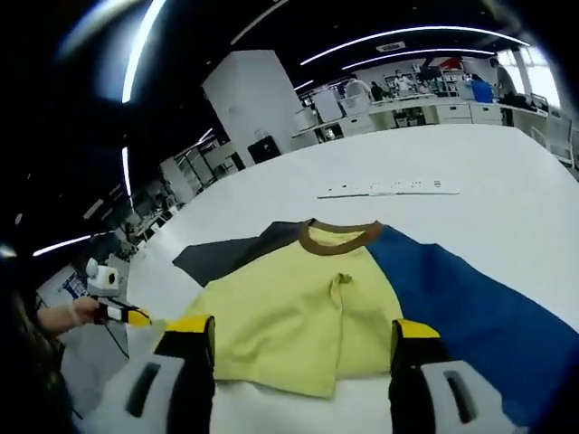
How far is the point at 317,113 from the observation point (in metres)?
2.120

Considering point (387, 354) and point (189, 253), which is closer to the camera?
point (387, 354)

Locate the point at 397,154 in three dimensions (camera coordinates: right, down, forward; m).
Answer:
(0.274, -0.214, 0.454)

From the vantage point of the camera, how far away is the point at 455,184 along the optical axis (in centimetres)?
24.8

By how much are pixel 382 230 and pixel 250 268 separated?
21.3cm

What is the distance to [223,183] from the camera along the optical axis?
52.33 inches

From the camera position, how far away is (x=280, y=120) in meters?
2.548

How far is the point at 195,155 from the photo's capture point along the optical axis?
4.776 metres

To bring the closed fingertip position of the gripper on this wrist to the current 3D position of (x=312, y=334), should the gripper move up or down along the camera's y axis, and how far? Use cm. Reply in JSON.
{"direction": "down", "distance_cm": 4.8}

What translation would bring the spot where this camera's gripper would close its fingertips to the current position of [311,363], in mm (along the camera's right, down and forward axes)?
(0, 68, 17)

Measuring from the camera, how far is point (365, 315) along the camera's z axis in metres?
0.160

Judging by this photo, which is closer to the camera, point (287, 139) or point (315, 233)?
point (315, 233)

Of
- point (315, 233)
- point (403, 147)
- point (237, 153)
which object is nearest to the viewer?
point (315, 233)

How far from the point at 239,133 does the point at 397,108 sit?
7.668 ft

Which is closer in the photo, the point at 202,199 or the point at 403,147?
the point at 403,147

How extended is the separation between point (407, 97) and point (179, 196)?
7.055m

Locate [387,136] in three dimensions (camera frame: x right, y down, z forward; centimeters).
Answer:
(35.0, -37.3, 63.6)

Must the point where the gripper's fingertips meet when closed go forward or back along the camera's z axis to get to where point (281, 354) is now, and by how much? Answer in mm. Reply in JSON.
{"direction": "forward", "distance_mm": 36}

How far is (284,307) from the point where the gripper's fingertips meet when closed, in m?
0.095

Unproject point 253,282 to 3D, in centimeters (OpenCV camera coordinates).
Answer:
(-6.8, 7.7, 27.0)

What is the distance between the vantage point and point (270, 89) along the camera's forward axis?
2.389m

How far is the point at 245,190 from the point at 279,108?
8.041ft

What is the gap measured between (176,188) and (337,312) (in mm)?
6153

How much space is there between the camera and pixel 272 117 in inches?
98.19

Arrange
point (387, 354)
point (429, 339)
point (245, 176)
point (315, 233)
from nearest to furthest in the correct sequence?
point (429, 339) → point (387, 354) → point (315, 233) → point (245, 176)

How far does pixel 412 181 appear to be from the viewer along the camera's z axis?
12.47 inches

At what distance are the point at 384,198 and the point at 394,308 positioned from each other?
215mm
